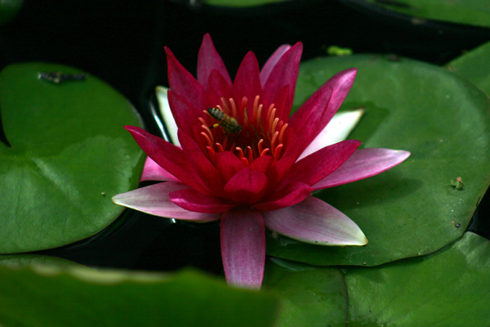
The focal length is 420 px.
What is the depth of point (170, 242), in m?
0.165
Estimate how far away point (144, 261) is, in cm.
16.1
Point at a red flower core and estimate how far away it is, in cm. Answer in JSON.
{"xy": [243, 130], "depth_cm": 15.7}
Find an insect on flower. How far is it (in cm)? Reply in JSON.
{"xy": [224, 122], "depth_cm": 14.6}
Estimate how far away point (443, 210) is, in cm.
15.0
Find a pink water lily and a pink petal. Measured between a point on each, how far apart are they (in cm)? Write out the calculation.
Pink water lily: pixel (252, 157), depth: about 15.8 cm
Pink petal: pixel (160, 202), depth: about 14.9 cm
Difference in the image plane: about 3.7 cm
Depth difference = 15.8 - 14.9 = 0.9 cm
Straight-line distance = sqrt(difference in the image plane^2 + depth difference^2) = sqrt(3.7^2 + 0.9^2) = 3.8 cm
